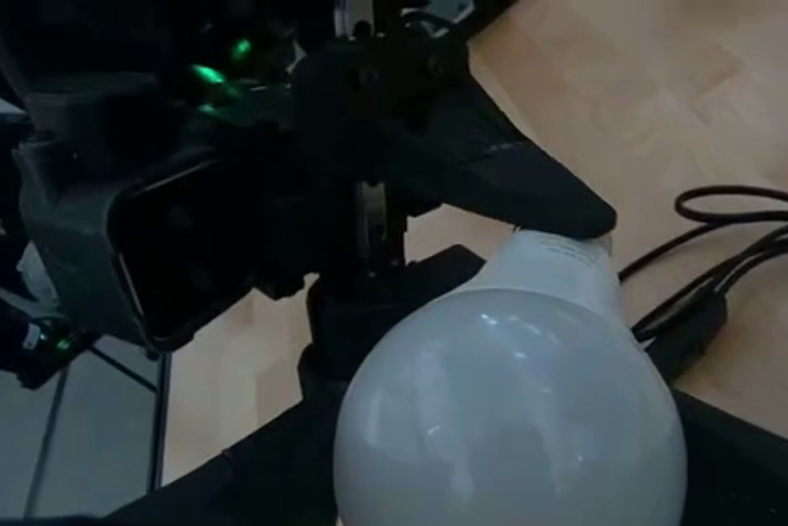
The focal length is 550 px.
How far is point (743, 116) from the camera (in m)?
0.321
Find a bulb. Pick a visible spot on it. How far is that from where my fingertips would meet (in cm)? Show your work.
Where the fingertips would meet: pixel (499, 402), depth ~ 10.9 cm
Bulb: pixel (509, 443), depth ~ 7.3 cm
Forward = object depth - fingertip depth = 7.3 - 10.9 = -3.6 cm
Right of the fingertips ~ -0.2 cm
Down from the fingertips ~ -0.1 cm
Total distance = sqrt(forward**2 + right**2 + down**2) = sqrt((-3.6)**2 + (-0.2)**2 + (-0.1)**2) = 3.6 cm
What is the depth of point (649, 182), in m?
0.336
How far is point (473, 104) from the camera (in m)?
0.143
